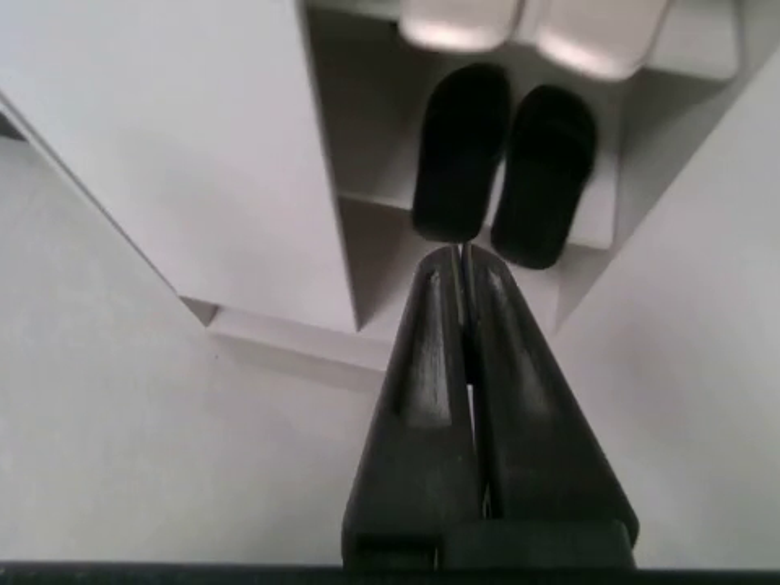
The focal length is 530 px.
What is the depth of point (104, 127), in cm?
48.9
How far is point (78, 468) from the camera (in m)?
0.735
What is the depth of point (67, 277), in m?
0.875
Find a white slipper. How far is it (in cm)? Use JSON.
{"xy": [593, 33], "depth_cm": 34.2}
